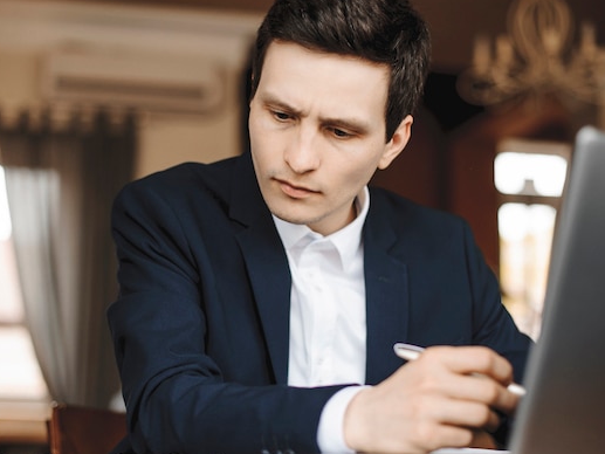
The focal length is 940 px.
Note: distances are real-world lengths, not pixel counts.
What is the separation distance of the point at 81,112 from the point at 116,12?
0.78m

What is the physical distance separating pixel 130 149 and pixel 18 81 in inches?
36.3

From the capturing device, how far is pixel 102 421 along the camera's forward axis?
1.59 m

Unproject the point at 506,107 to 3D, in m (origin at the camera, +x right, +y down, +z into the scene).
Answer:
(1.51, -0.89, 6.95)

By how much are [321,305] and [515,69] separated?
443 centimetres

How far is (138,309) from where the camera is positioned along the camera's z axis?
129 cm

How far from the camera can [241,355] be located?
144 cm

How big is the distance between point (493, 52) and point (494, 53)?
13mm

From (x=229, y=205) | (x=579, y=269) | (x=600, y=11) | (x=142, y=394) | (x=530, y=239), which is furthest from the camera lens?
(x=530, y=239)

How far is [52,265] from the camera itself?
6.71m

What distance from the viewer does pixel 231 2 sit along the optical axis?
6551 mm

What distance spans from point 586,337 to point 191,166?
101 centimetres

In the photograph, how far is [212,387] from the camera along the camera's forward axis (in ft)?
3.59

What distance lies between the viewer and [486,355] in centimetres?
96

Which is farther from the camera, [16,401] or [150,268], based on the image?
[16,401]

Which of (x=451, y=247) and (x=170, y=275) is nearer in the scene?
(x=170, y=275)

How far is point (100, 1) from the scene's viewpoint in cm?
660

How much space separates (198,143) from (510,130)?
259 cm

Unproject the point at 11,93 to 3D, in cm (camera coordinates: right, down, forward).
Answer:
(-208, -96, 675)

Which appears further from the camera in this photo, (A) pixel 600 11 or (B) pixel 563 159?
(B) pixel 563 159

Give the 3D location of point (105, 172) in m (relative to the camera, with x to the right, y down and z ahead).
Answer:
(-1.41, -0.39, 6.78)

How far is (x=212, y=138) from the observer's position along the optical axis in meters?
6.95

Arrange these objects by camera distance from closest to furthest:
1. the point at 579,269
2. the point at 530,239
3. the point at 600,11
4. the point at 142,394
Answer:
the point at 579,269
the point at 142,394
the point at 600,11
the point at 530,239
